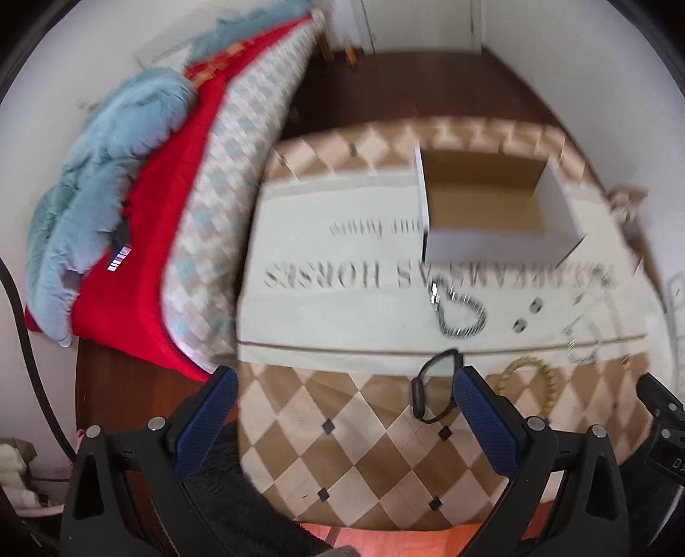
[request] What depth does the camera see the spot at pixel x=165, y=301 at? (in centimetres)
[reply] 32 centimetres
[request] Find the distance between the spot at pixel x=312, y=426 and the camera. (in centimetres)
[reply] 25 centimetres
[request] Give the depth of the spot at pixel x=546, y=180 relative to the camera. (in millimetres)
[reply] 237 millimetres
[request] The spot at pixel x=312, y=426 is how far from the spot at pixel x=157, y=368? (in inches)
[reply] 38 inches
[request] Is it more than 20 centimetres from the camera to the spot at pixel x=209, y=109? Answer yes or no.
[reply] yes
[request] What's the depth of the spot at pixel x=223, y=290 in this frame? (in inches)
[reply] 15 inches
